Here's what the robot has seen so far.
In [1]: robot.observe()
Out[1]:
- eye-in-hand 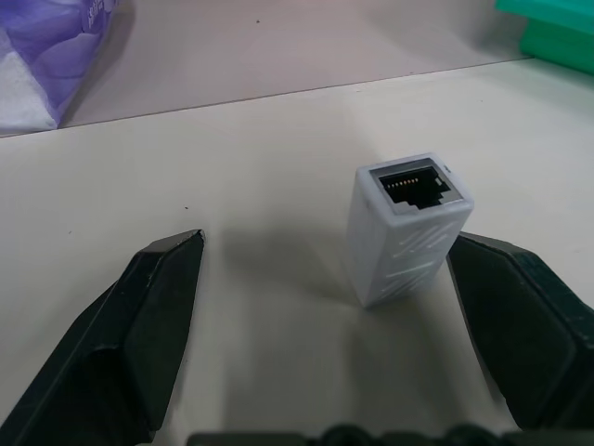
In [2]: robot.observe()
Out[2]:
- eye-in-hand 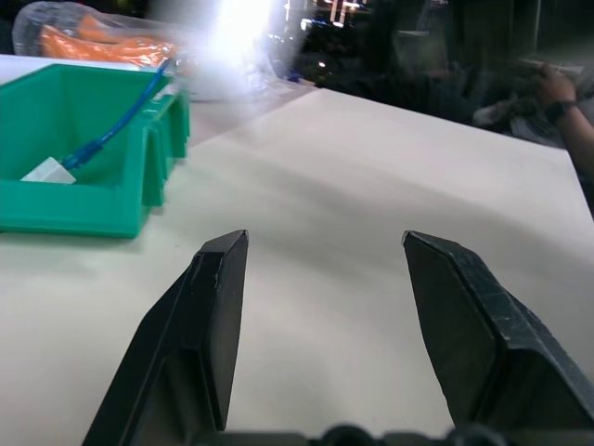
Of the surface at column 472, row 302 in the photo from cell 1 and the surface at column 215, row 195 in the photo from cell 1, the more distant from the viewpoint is the surface at column 215, row 195 in the photo from cell 1.
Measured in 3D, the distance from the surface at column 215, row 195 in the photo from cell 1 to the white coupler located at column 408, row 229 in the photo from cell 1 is 6.7 centimeters.
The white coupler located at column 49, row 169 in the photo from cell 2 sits 24.9 centimeters from the camera.
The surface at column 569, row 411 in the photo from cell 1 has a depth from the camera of 6.0 centimeters.
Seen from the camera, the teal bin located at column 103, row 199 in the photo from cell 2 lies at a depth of 21.4 centimeters.
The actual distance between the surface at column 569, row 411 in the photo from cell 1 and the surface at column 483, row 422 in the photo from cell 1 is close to 2.3 centimeters.
